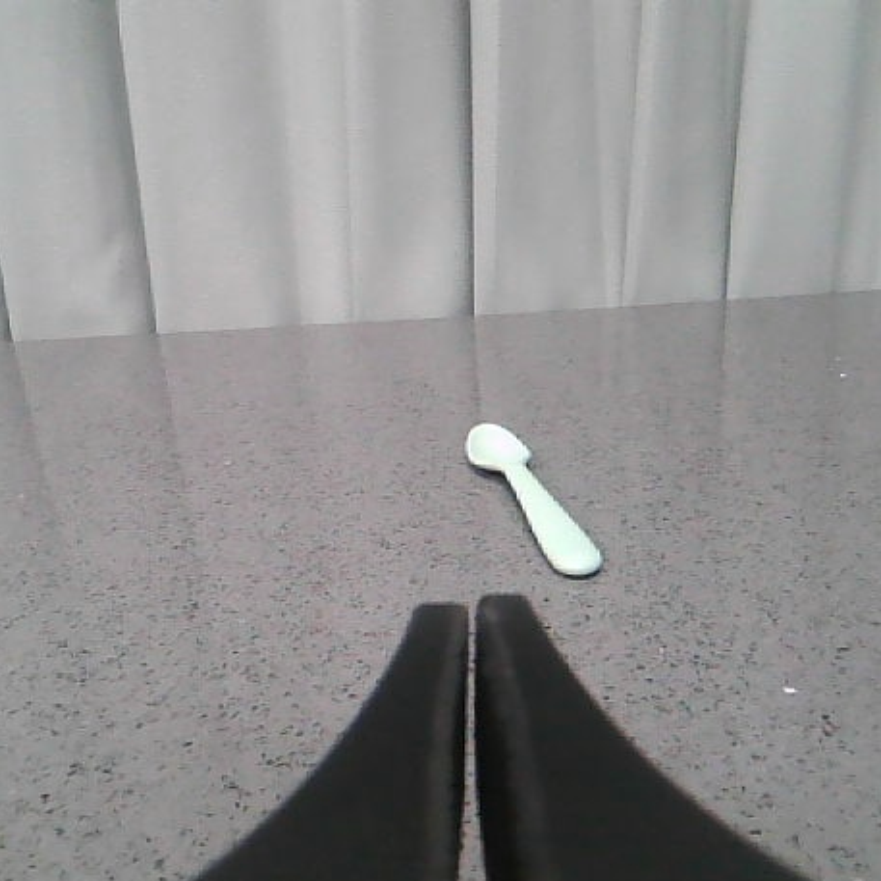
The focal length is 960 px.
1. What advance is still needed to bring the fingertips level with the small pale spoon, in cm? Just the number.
37.4
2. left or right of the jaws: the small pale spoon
right
